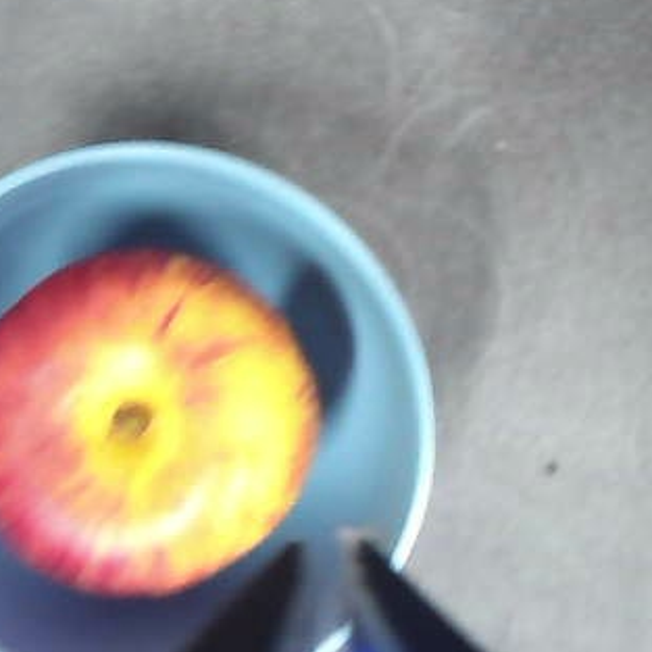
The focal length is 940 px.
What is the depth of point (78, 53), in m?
0.239
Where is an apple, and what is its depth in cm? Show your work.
Pixel: (140, 400)
Edges: (62, 270), (213, 572)
Apparent size = √((213 − 62)² + (572 − 270)²) = 338 px
Real size ≈ 6.9 cm
Depth = focal length × real size / apparent size = 940 × 6.9 / 338 = 19.2 cm
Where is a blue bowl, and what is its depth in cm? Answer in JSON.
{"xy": [167, 196], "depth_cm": 21.4}
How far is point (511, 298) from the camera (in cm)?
24.7
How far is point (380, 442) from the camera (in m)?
0.214
